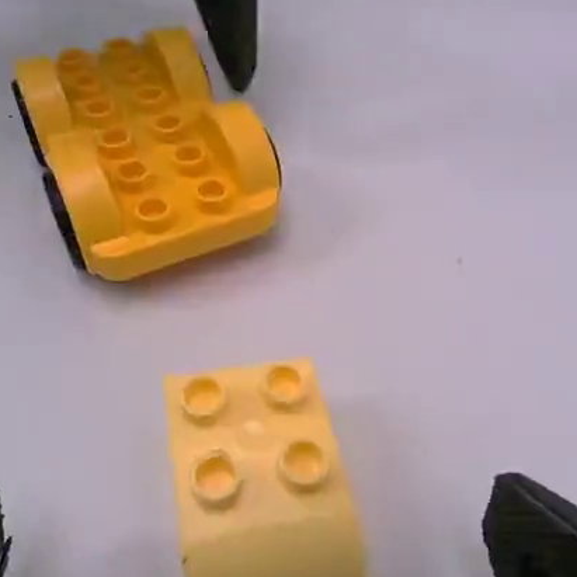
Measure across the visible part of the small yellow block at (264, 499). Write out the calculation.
Real size ≈ 3.1 cm
Endpoints: (178, 511), (348, 489)
Apparent size = √((348 - 178)² + (511 - 489)²) = 171 px
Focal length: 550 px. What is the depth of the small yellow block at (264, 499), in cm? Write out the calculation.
Distance from the camera = focal length · real size / apparent size = 550 · 3.1 / 171 = 10.0 cm
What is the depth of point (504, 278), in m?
0.156
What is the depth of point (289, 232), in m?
0.167
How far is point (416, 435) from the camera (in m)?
0.128
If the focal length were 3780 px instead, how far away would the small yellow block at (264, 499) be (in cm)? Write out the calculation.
Distance from the camera = focal length · real size / apparent size = 3780 · 3.1 / 171 = 68.5 cm
